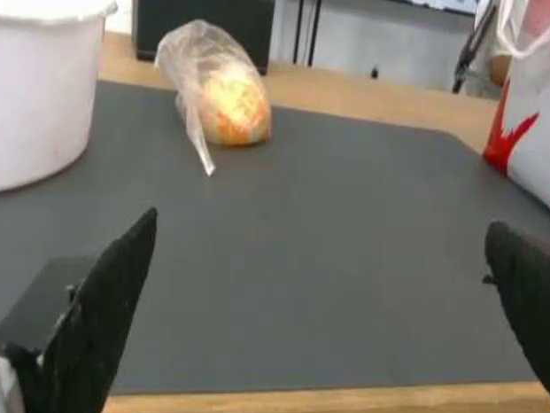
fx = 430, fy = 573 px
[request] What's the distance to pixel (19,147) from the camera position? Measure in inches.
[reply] 10.9 in
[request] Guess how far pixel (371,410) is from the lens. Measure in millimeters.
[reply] 210 mm
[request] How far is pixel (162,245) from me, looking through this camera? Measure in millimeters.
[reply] 273 mm
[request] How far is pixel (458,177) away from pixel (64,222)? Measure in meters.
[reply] 0.394 m
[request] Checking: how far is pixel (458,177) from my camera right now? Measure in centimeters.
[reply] 47.4 cm
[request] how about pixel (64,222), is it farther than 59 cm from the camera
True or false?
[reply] False
